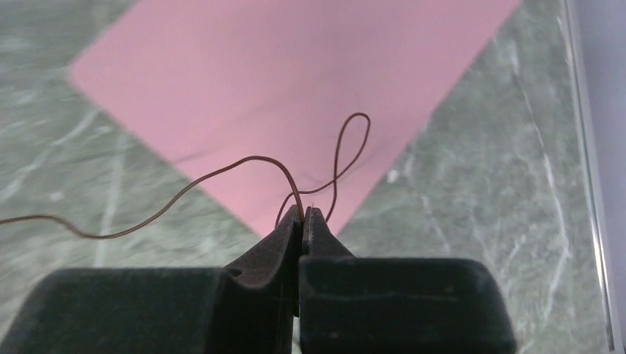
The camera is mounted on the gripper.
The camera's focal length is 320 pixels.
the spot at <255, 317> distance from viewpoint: 0.051 m
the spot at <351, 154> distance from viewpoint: 0.254 m
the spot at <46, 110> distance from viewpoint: 0.211 m
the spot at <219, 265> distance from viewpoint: 0.235 m
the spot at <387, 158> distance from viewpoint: 0.261 m
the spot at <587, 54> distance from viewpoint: 0.337 m
